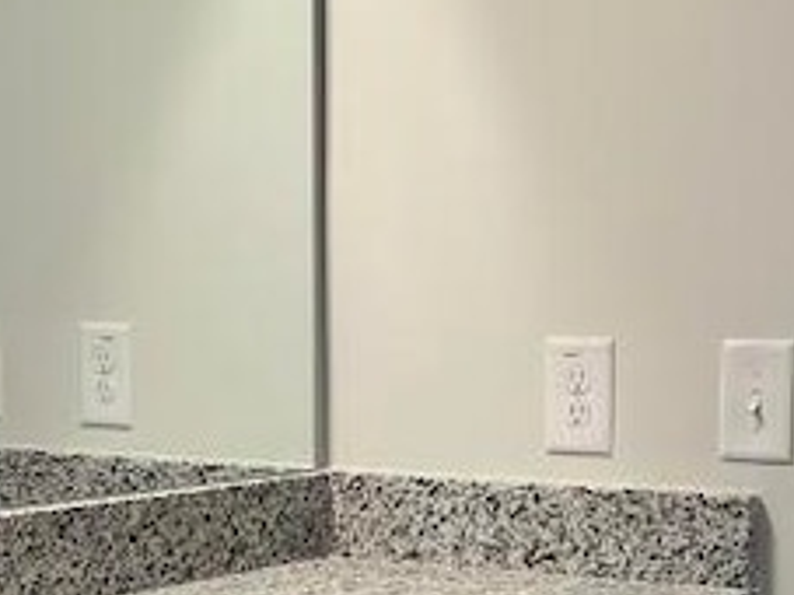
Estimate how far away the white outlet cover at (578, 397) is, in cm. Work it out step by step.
Edge pixels: (578, 337), (578, 458)
True span: about 13.1 cm
Span in pixels = 458 - 337 = 121 px
Focal length: about 2300 px
Depth = focal length * true span / span in pixels = 2300 * 13.1 / 121 = 249.0 cm
